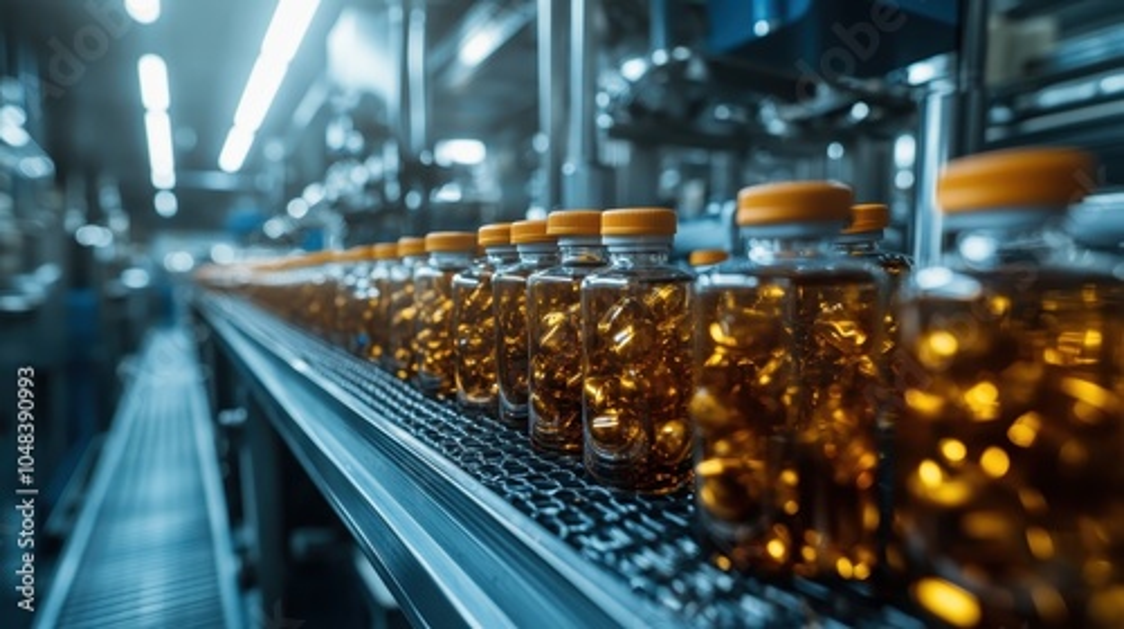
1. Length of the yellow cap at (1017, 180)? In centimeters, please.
4 centimetres
